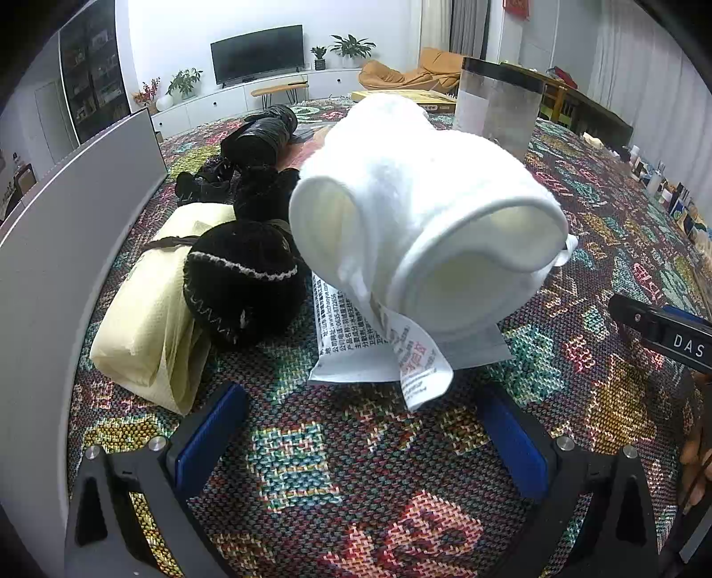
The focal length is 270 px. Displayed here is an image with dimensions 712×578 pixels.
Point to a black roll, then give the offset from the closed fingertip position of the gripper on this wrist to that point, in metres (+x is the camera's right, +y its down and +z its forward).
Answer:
(263, 133), offset (-0.080, -0.179, 0.056)

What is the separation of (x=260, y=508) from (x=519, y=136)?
32.6 cm

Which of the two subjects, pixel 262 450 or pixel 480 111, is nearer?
pixel 262 450

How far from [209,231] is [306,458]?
9.2 cm

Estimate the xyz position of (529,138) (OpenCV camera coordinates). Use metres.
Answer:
(0.168, -0.166, 0.194)

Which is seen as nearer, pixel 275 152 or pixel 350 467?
pixel 350 467

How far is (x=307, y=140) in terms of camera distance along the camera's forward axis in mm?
248

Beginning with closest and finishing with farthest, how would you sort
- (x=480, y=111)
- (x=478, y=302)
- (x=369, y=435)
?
(x=478, y=302)
(x=369, y=435)
(x=480, y=111)

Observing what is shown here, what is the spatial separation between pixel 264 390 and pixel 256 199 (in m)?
0.085

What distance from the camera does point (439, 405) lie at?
10.7 centimetres

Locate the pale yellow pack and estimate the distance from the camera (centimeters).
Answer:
(147, 320), 8.2 centimeters

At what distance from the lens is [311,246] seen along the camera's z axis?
7.0 cm

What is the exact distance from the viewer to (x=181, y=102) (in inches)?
65.81

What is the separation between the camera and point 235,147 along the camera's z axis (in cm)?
18.6

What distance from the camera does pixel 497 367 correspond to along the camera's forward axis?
0.383 feet

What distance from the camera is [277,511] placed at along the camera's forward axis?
0.080m

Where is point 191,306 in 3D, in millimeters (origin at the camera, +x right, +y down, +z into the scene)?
(-63, 0, 90)

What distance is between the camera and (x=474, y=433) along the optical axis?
0.099 metres

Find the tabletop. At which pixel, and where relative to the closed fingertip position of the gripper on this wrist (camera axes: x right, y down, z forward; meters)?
(312,489), offset (-0.018, 0.035, -0.045)

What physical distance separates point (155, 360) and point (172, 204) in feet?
0.644
